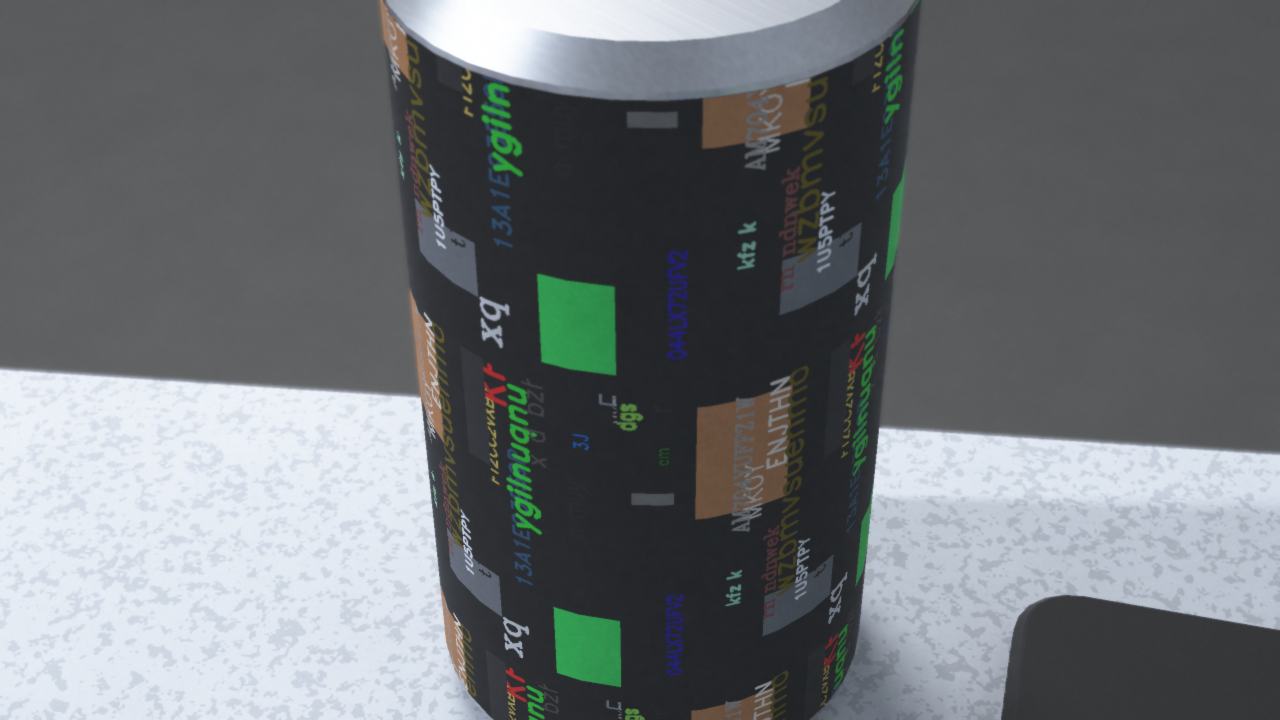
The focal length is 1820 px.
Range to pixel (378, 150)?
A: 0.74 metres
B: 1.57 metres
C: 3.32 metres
B
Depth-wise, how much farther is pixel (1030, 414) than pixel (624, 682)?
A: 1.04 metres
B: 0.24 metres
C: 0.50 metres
A
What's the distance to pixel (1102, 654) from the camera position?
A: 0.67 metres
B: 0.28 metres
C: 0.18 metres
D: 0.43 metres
B
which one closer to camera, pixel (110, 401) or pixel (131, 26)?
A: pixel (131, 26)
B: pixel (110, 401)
B
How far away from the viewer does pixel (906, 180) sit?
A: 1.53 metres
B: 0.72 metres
A
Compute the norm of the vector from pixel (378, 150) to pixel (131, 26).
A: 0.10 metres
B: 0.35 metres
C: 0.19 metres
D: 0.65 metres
B
